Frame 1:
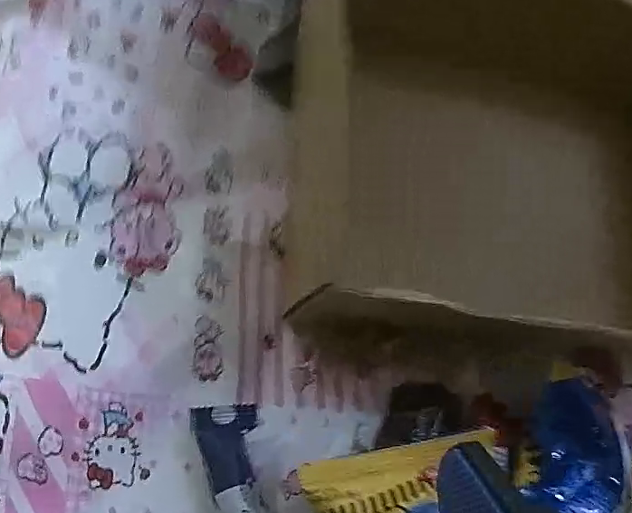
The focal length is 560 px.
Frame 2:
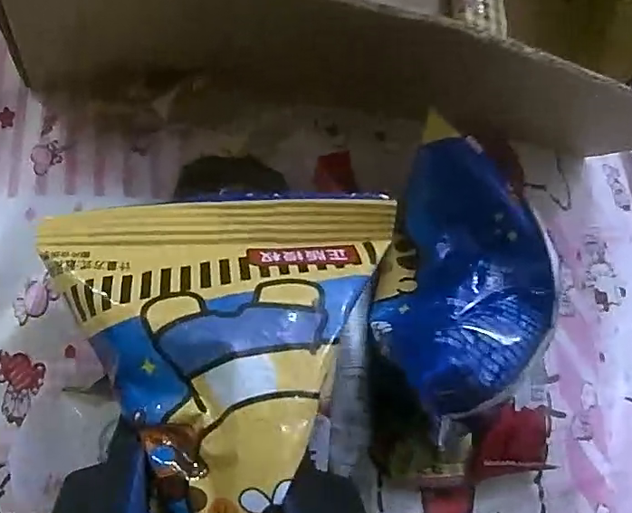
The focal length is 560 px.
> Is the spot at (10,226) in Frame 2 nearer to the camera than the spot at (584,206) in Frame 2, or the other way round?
The spot at (10,226) in Frame 2, I think.
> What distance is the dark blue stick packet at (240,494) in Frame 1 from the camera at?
About 207 millimeters.
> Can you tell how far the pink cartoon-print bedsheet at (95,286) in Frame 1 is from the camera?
246 millimeters.
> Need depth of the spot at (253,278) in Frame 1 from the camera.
Approximately 273 millimeters.
